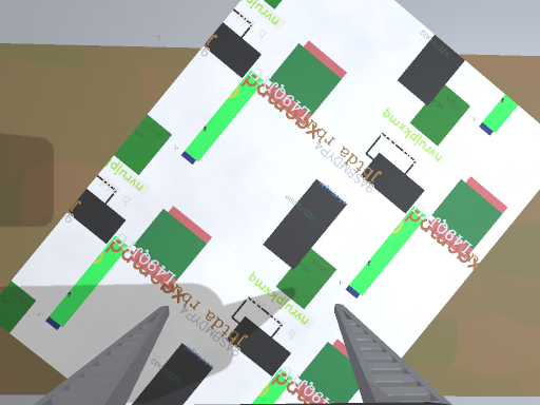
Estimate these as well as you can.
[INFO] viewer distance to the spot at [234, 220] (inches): 6.5
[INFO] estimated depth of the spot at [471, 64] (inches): 6.6
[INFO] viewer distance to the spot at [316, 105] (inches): 6.5
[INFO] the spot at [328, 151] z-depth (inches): 6.5
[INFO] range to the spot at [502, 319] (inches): 6.7
